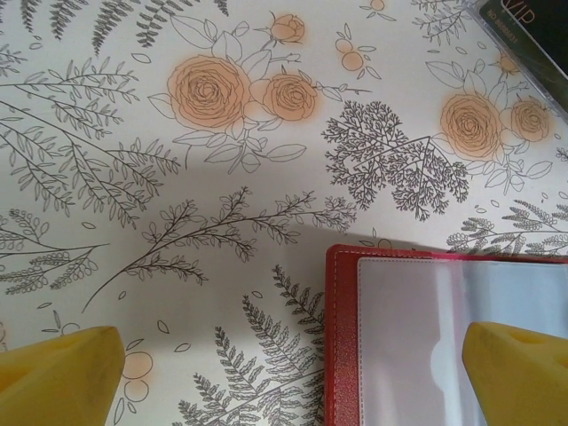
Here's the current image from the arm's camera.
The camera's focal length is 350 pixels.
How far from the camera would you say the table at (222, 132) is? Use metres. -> 0.169 m
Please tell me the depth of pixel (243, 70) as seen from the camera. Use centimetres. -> 17.7 cm
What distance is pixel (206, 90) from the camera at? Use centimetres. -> 17.1 cm
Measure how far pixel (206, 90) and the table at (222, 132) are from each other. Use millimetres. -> 23 mm
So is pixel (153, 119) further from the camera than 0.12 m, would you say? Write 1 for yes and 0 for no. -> 1
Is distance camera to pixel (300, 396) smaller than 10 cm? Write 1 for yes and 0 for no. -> 0
